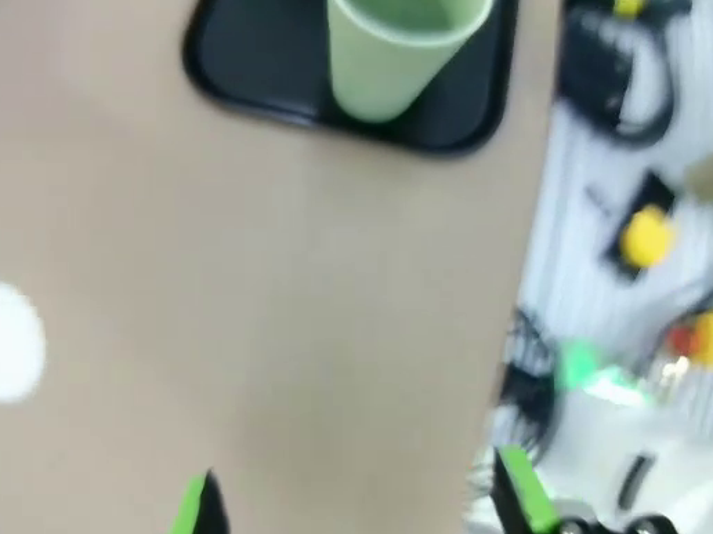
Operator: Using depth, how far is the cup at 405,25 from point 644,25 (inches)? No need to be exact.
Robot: It's about 19 inches.
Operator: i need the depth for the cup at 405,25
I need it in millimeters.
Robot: Depth: 335 millimeters.
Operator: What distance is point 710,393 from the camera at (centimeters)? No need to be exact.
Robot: About 56 centimeters from the camera.
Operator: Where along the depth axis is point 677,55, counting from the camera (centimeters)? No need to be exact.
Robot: It's about 58 centimeters away.
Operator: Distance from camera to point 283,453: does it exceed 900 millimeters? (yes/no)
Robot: no
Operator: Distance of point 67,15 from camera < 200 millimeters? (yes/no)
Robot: no
